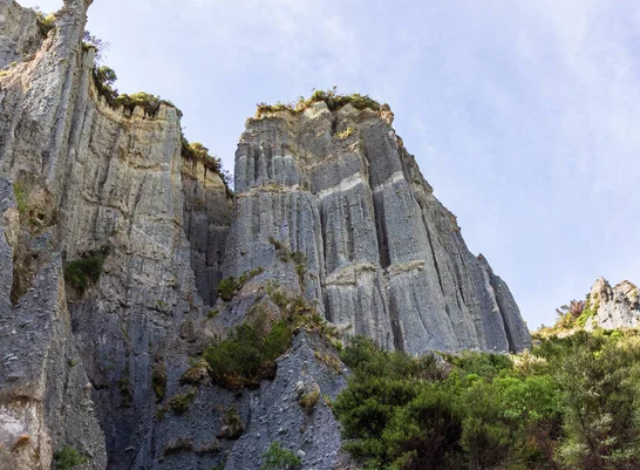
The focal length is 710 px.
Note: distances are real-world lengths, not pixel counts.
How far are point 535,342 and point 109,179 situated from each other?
26.6 m

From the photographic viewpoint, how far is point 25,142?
29000 mm

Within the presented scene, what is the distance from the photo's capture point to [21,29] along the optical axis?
44.1m

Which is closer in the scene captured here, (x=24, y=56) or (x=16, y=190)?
(x=16, y=190)

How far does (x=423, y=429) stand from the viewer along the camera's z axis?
52.2ft

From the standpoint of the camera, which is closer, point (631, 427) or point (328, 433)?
point (631, 427)

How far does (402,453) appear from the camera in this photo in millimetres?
15502

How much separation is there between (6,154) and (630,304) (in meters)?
40.7

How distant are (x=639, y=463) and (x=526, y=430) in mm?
3084

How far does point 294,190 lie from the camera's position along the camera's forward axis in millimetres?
45050

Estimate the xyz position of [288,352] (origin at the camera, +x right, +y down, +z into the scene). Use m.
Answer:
(-1.05, 3.96, 24.06)

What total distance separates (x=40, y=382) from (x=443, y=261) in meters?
31.0

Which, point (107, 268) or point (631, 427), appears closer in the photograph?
point (631, 427)

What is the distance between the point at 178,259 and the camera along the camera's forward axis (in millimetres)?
36972

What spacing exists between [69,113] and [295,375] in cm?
1959

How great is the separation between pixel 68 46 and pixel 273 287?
1674cm

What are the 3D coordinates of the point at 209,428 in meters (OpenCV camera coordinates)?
(-3.63, 6.34, 23.38)

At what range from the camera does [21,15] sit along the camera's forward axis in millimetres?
44910

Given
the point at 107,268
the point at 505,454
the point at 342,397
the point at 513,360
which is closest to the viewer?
the point at 505,454

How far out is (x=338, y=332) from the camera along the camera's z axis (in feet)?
114

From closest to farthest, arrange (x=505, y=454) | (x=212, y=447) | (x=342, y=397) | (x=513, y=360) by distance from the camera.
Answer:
(x=505, y=454) → (x=342, y=397) → (x=212, y=447) → (x=513, y=360)

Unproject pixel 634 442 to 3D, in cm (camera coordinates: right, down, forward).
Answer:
(676, 445, 1527)

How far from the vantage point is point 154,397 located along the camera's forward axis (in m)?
25.4
